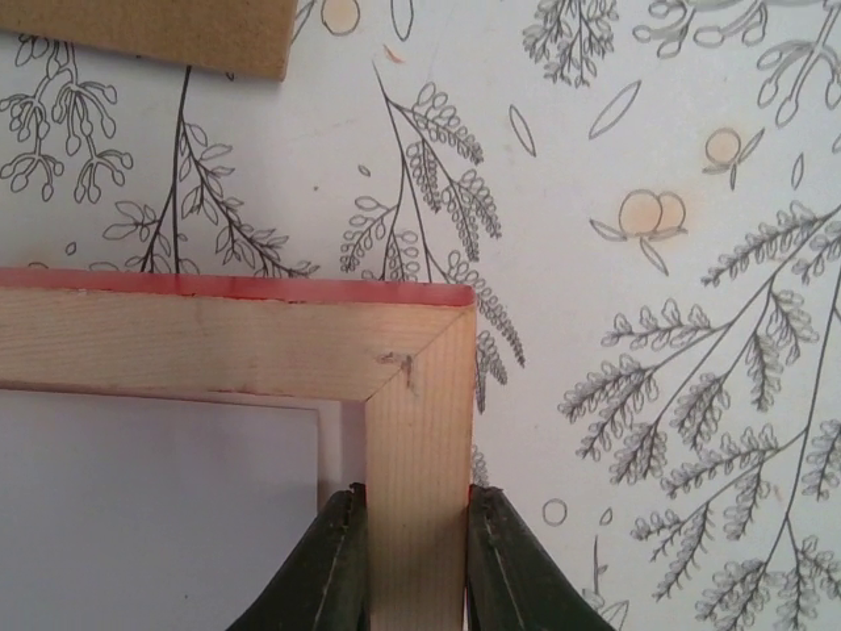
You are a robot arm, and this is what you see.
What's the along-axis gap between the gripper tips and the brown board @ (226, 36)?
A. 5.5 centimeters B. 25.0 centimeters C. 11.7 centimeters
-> A
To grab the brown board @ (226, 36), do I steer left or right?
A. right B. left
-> B
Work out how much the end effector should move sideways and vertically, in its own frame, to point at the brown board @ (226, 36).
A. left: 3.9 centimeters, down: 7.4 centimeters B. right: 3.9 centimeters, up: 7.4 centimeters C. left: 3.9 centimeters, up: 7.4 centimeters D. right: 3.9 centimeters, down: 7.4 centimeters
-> C
